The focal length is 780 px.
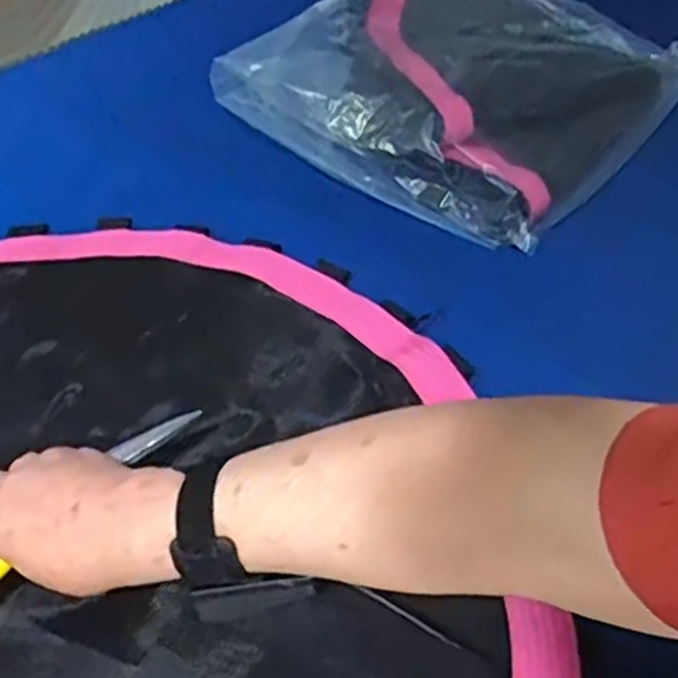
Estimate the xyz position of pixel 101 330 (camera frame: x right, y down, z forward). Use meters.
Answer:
(-0.201, -0.008, 0.665)

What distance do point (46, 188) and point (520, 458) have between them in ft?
2.511

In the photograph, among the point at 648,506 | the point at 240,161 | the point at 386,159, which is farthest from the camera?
the point at 240,161

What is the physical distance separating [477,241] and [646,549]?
477mm

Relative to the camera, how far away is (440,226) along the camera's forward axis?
2.469 ft

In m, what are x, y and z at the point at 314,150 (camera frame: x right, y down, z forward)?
(-0.025, -0.194, 0.798)

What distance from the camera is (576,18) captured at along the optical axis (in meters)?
0.863

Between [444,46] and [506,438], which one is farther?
[444,46]

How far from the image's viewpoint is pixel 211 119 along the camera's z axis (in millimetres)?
853

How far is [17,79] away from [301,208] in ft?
1.214

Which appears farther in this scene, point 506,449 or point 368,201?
point 368,201

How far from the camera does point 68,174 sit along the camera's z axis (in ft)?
2.986

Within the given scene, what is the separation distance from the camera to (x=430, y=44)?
0.841m

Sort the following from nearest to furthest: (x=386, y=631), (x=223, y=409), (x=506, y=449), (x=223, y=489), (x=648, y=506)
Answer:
(x=648, y=506) → (x=506, y=449) → (x=223, y=489) → (x=386, y=631) → (x=223, y=409)

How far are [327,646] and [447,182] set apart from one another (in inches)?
17.33

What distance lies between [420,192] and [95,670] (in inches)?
19.59

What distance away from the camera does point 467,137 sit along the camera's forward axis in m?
0.745

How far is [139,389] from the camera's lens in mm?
620

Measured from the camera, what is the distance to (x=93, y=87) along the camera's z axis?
2.898 feet

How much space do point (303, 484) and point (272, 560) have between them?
0.154ft

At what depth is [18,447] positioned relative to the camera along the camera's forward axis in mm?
588

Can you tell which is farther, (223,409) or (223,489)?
(223,409)

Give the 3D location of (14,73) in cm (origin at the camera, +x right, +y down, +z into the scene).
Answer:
(-37.3, -30.5, 90.1)
